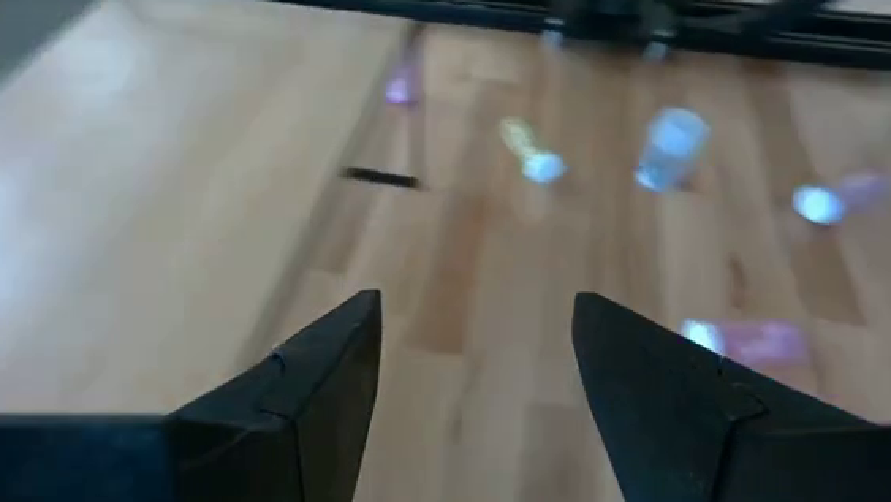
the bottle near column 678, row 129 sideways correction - Right: 0.160 m.
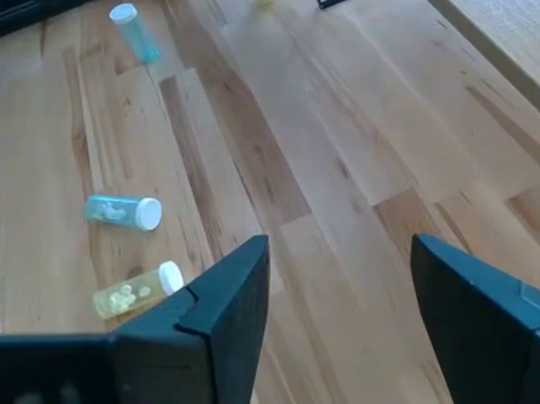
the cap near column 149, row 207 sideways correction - Left: 0.144 m.
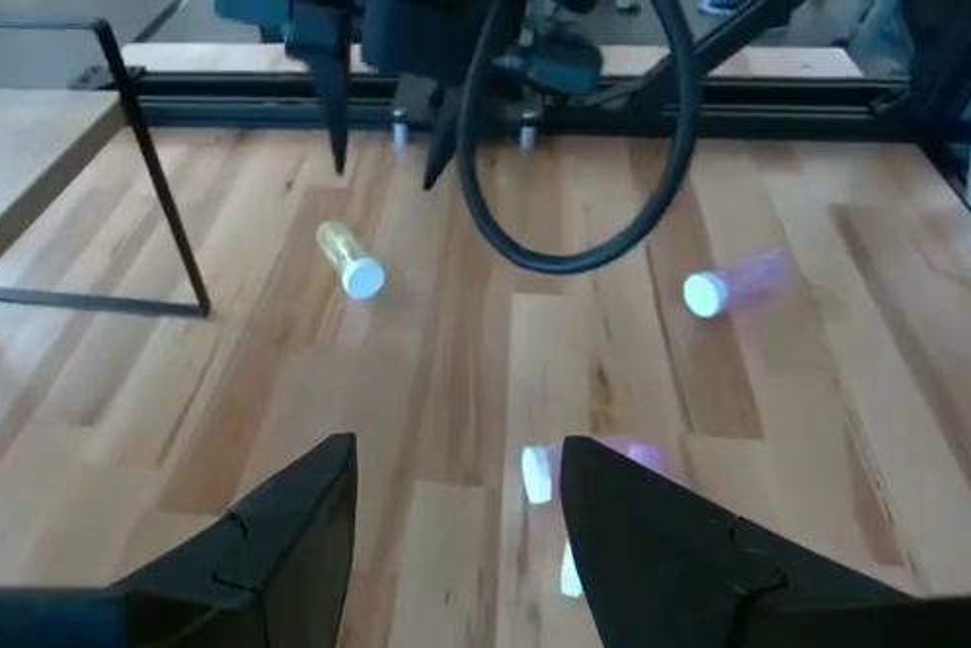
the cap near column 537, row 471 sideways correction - Right: 0.047 m.
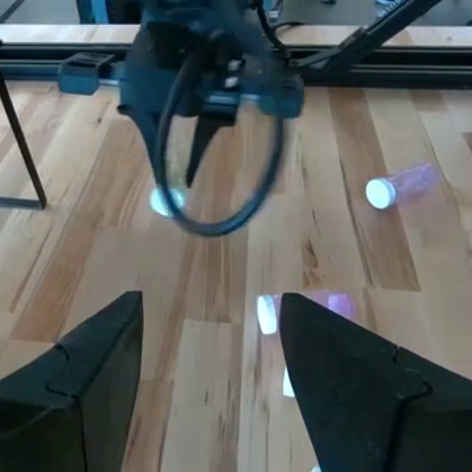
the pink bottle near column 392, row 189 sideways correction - Right: 0.170 m.
